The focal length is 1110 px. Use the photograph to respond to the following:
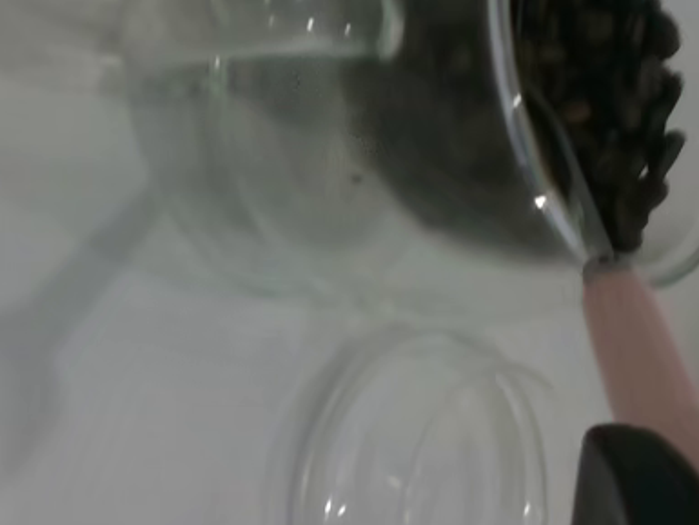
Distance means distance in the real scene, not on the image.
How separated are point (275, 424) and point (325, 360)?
21 millimetres

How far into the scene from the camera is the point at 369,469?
25.9 cm

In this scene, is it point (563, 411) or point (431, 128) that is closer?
point (431, 128)

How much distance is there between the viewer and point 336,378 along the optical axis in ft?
0.83

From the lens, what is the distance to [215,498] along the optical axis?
22.6 cm

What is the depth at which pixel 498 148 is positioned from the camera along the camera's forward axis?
17.6 centimetres

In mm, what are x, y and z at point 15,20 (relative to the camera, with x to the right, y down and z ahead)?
(-59, -43, 195)

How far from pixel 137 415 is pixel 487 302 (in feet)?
0.38

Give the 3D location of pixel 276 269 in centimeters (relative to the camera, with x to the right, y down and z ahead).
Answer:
(-1.6, 0.2, 24.0)

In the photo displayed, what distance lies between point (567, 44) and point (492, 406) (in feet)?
0.40

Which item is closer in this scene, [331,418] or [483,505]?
[331,418]

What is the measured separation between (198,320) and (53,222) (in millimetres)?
39

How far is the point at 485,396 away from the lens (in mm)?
293

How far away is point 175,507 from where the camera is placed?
0.22m

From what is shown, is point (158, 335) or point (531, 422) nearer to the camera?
point (158, 335)

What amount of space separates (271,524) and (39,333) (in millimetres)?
71

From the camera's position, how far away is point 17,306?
0.19 metres

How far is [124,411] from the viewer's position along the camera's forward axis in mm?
210

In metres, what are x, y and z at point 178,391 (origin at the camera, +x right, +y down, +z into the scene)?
(-0.034, 0.026, 0.220)

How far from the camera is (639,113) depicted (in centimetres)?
20.8

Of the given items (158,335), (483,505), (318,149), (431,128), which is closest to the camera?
(431,128)

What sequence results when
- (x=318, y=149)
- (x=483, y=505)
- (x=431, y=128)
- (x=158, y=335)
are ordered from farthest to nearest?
1. (x=483, y=505)
2. (x=318, y=149)
3. (x=158, y=335)
4. (x=431, y=128)

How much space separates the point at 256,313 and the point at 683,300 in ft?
0.61
